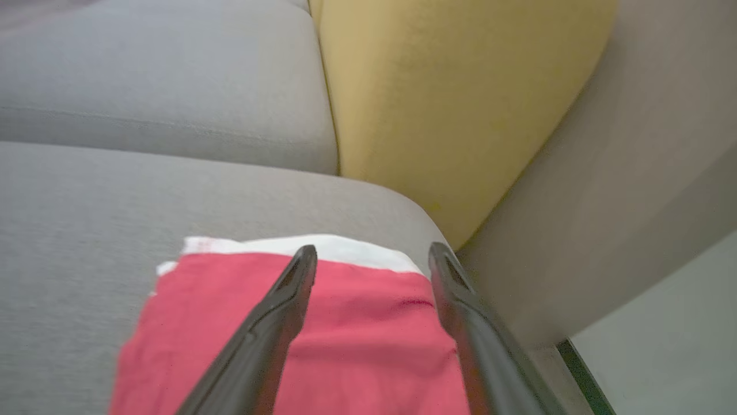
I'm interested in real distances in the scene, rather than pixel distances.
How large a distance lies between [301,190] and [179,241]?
0.442 feet

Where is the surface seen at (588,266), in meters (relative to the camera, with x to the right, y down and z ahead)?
(0.323, 0.053, 0.409)

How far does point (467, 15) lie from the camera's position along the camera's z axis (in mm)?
308

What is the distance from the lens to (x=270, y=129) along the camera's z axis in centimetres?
44.0

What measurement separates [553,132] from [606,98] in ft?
0.275

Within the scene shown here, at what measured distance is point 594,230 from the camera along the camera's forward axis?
1.324ft

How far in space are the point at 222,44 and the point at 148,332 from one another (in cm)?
65.9

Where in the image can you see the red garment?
[201,328]

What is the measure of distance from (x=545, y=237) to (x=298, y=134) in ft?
1.468

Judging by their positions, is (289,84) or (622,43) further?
(289,84)

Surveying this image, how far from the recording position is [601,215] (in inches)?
15.60

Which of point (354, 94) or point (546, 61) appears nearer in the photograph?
point (546, 61)

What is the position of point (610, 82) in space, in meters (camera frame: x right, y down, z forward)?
(0.347, -0.214, 0.392)

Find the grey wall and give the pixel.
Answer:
[633, 190]

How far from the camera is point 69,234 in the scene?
191 mm

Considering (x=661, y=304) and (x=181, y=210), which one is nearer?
(x=181, y=210)

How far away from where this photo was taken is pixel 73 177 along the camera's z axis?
0.234 meters

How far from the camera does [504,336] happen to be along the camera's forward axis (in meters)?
0.069

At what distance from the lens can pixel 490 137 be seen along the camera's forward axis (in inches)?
16.20
